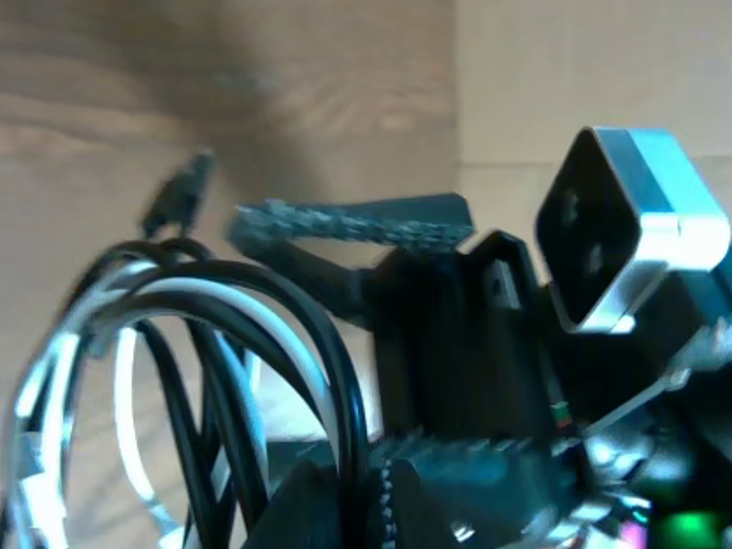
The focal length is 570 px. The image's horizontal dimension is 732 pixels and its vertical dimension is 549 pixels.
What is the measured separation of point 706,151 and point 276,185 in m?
0.594

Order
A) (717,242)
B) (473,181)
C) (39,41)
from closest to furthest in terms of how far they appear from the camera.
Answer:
(717,242) → (39,41) → (473,181)

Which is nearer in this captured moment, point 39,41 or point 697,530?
point 697,530

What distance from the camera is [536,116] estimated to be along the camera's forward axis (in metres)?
0.849

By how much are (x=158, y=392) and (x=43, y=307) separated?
0.352 ft

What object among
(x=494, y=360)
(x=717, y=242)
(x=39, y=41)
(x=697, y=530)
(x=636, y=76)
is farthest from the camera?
(x=636, y=76)

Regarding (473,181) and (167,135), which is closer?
(167,135)

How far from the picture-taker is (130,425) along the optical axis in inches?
14.35

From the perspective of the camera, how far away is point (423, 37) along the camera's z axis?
2.491 ft

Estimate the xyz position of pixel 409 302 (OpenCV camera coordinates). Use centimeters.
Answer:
(1.6, 1.0, 21.0)

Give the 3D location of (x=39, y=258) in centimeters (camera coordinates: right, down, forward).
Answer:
(-18.0, -0.9, 31.0)

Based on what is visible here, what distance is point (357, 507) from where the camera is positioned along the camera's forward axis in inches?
3.40

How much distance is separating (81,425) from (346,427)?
0.311 metres

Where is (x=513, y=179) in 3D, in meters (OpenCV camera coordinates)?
(0.226, -0.146, 0.888)

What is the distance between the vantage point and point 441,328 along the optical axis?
0.642 feet

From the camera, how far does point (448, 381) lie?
0.186 metres

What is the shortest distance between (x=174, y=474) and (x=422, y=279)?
0.967 feet

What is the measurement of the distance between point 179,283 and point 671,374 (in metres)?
0.114

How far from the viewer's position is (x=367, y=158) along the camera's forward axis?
0.644 meters

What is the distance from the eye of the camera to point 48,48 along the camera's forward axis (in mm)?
307

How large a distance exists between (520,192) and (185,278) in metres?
0.833

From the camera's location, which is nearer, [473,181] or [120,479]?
[120,479]

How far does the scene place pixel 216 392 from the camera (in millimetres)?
106
